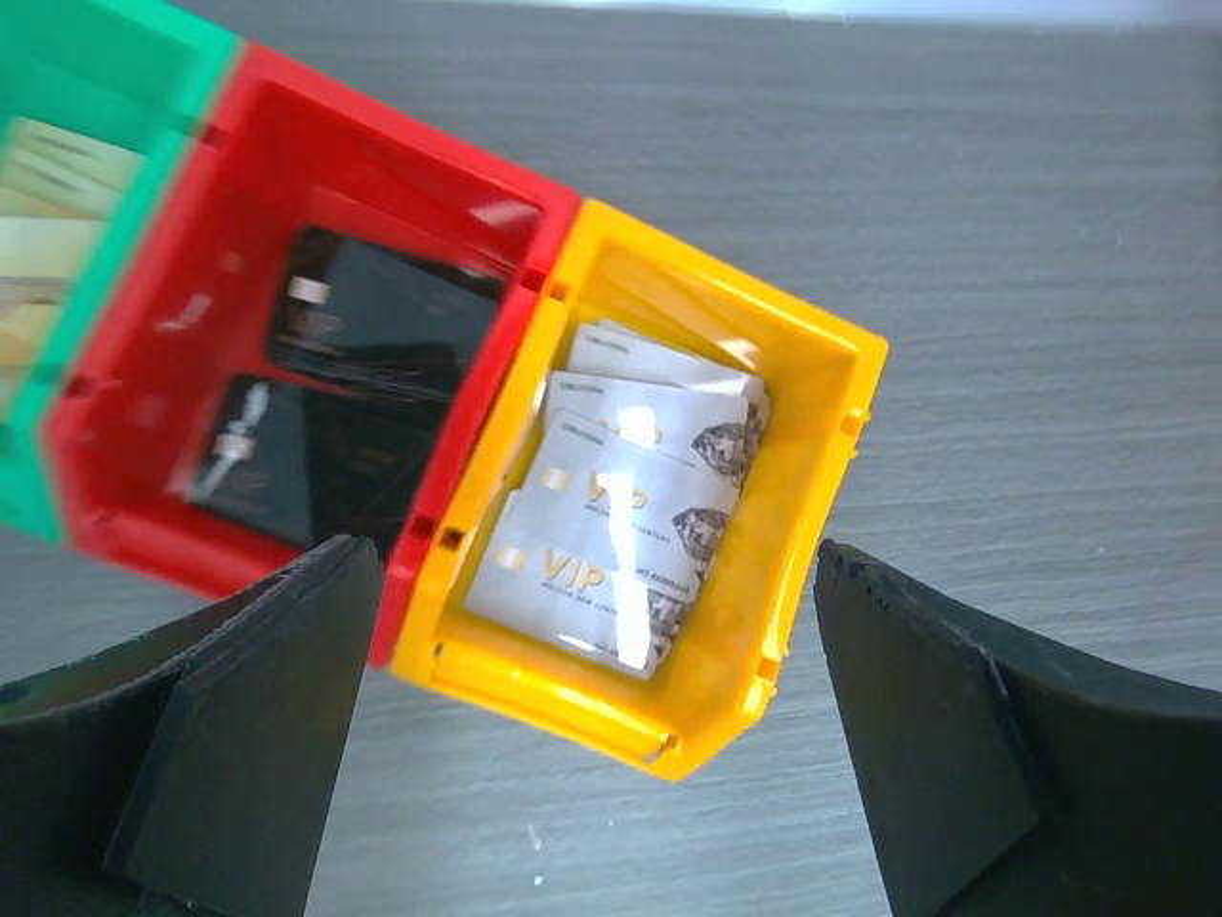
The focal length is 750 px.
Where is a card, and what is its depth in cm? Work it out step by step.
Position in the image: (384, 323)
Edges: (363, 394), (402, 254)
Size in the image = sqrt((402 - 363)**2 + (394 - 254)**2) = 145 px
True size ~ 6.0 cm
Distance = focal length * true size / size in the image = 750 * 6.0 / 145 = 31.0 cm
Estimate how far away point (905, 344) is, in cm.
34.8
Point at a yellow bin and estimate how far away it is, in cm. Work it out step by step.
Position in the image: (621, 272)
Edges: (557, 733), (741, 272)
Size in the image = sqrt((741 - 557)**2 + (733 - 272)**2) = 496 px
True size ~ 17.8 cm
Distance = focal length * true size / size in the image = 750 * 17.8 / 496 = 26.9 cm
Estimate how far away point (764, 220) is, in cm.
34.3
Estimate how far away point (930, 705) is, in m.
0.097
